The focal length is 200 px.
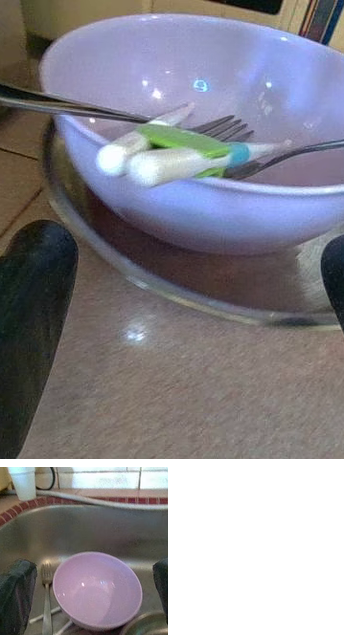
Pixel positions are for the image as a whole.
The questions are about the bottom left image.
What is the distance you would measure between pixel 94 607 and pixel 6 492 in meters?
0.321

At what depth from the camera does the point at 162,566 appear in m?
0.092

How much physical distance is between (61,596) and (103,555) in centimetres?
11.0

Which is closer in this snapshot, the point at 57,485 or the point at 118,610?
the point at 118,610

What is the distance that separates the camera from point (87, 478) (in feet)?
1.442

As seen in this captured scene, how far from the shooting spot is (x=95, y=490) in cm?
43.3

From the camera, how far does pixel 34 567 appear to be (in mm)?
93

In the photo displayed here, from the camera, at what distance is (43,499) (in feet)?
1.320

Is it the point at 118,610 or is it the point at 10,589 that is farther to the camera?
the point at 118,610

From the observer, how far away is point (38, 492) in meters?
0.409

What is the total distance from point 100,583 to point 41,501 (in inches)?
8.06

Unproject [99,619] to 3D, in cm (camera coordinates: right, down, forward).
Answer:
(2.3, 10.1, 28.6)

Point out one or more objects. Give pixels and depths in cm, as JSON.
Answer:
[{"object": "fork", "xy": [45, 604], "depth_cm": 35.2}]

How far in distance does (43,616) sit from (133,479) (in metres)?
0.331

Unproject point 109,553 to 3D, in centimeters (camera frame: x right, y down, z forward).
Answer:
(5.3, 0.5, 41.3)

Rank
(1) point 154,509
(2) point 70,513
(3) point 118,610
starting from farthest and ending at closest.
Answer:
(2) point 70,513 → (1) point 154,509 → (3) point 118,610

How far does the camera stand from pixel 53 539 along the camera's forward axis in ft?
1.353

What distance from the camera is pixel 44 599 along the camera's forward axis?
0.368 meters
